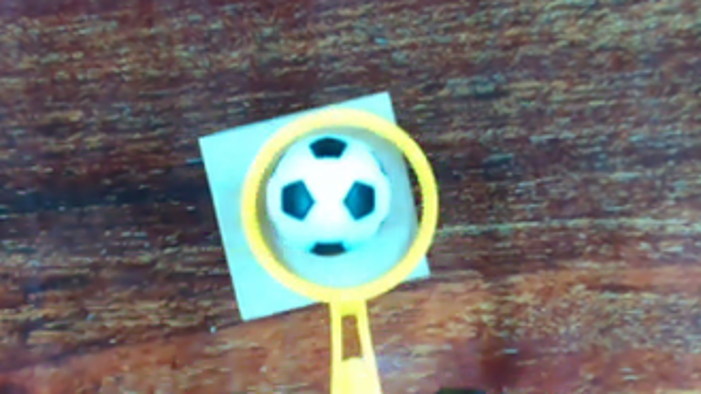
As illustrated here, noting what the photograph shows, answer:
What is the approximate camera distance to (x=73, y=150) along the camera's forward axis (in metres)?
0.350

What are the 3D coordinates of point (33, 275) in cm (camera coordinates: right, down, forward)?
(-11.7, 2.9, 35.5)

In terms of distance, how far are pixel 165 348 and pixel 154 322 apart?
0.010 metres

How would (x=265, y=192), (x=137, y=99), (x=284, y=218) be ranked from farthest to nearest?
(x=137, y=99), (x=265, y=192), (x=284, y=218)

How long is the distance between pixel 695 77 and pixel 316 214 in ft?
0.559

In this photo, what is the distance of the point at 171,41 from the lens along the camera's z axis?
1.135 feet

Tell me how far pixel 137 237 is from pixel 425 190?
0.394ft

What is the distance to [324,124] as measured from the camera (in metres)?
0.280

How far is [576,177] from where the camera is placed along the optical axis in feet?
1.167

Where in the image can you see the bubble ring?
(348, 224)

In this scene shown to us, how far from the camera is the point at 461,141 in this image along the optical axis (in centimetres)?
35.4

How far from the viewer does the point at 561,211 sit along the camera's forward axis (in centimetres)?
35.7

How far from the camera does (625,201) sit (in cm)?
35.7

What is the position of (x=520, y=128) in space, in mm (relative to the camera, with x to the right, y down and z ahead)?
(63, -25, 353)

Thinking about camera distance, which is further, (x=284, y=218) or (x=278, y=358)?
(x=278, y=358)

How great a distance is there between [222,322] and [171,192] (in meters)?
0.052

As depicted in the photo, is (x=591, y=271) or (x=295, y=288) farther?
(x=591, y=271)

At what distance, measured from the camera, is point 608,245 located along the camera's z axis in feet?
1.178
